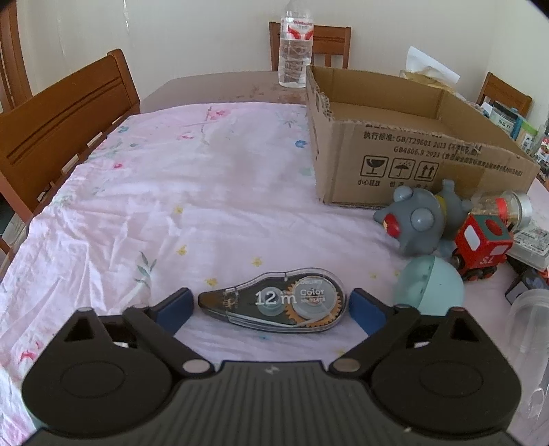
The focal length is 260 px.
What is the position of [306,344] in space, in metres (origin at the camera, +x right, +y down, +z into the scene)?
(0.020, 0.064, 0.133)

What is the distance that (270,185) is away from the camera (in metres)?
0.228

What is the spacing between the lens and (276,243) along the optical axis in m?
0.184

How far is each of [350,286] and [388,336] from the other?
0.301 ft

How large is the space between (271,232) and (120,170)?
0.198 meters

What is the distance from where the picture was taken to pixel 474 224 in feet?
0.446

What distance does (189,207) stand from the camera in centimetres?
20.5

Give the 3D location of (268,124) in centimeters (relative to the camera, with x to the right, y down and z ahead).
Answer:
(-0.5, -14.2, 31.9)

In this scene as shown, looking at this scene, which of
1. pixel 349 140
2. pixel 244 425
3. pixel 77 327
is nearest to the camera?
pixel 244 425

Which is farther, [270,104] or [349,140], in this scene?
[270,104]

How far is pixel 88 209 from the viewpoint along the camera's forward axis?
0.676ft

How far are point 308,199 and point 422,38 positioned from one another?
1.412m

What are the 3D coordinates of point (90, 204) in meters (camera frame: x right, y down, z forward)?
(-0.185, -0.027, 0.212)

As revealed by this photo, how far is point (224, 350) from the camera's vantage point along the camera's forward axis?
0.430ft

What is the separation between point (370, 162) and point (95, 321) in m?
0.192

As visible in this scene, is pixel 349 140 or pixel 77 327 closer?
pixel 77 327

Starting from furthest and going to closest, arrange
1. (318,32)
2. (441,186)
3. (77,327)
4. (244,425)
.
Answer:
(318,32), (441,186), (77,327), (244,425)

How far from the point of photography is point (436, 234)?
6.14 inches

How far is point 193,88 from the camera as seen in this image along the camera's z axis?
48.1 cm

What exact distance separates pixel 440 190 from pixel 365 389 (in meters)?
0.204

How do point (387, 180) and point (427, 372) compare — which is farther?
point (387, 180)

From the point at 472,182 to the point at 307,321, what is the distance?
0.195 m

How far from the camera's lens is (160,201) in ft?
0.695
